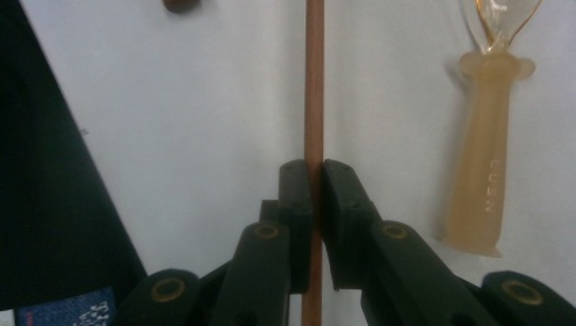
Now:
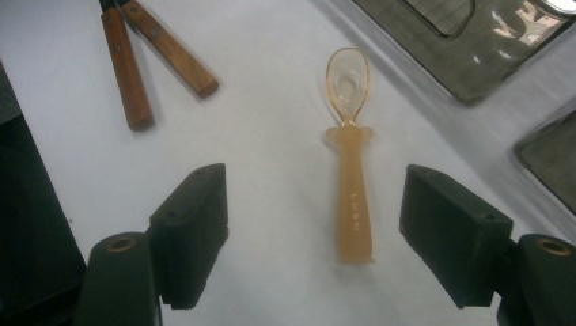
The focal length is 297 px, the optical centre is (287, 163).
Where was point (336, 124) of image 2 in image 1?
[473, 44]
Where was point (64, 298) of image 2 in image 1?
[82, 221]
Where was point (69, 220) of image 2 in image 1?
[83, 131]
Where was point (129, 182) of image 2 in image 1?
[163, 89]
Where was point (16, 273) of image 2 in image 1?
[22, 185]
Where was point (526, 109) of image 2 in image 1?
out of view
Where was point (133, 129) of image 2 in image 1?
[170, 8]
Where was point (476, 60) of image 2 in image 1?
out of view
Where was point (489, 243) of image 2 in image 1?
on the gripper
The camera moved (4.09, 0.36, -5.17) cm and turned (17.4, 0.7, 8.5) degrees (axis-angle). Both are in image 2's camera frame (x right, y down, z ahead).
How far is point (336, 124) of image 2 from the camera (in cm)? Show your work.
Match in image 1: (473, 44)
Lens distortion: small
Corrected for the turn = (473, 44) rotated by (-17.4, -0.7, -8.5) degrees = (442, 117)
Disparity in x = 442 - 336 = 106 px
Pixels from centre = 442 - 287 = 155 px
Depth = (focal length · move right - pixels from centre · move ahead) / disparity = (297 · 4.09 - 155 · (-5.17)) / 106 = (1214.73 - (-801.35)) / 106 = 2016.08 / 106 = 19.0 cm
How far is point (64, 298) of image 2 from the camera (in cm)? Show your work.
Match in image 1: (82, 221)
Lens distortion: small
Corrected for the turn = (82, 221) rotated by (-17.4, -0.7, -8.5) degrees = (68, 361)
Disparity in y = 361 - 298 = 63 px
Pixels from centre = 361 - 163 = 198 px
Depth = (focal length · move down - pixels from centre · move ahead) / disparity = (297 · 0.36 - 198 · (-5.17)) / 63 = (106.92 - (-1023.66)) / 63 = 1130.58 / 63 = 17.9 cm
